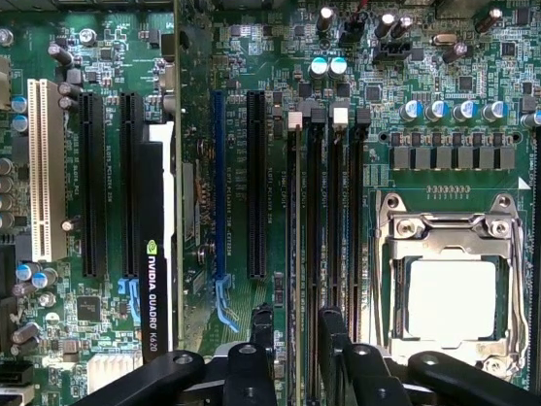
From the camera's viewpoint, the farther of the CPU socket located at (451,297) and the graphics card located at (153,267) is the CPU socket.
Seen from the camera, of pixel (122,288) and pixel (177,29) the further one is pixel (122,288).
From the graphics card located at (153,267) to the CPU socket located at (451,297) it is 14.5 cm.
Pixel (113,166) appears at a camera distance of 19.2 cm.
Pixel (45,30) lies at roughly 19.1 cm from the camera.
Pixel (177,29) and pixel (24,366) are 18.4 cm apart.
